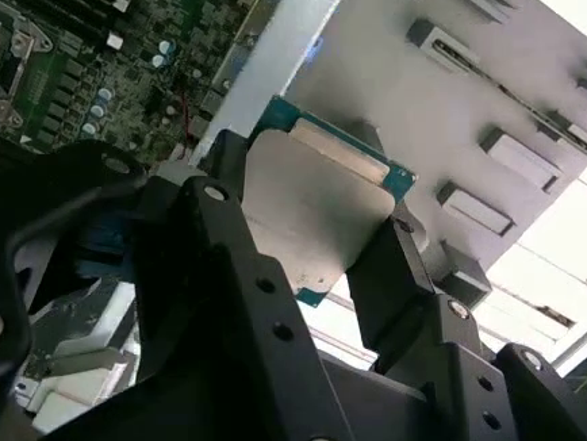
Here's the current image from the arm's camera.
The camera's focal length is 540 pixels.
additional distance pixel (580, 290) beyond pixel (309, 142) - 30.3 cm
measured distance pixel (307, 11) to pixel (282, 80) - 2.4 cm
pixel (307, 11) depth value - 17.3 cm
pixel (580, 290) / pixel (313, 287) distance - 36.5 cm
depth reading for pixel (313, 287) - 15.7 cm
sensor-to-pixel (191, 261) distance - 9.4 cm
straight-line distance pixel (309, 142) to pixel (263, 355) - 7.6 cm
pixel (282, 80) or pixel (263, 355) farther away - Pixel (282, 80)
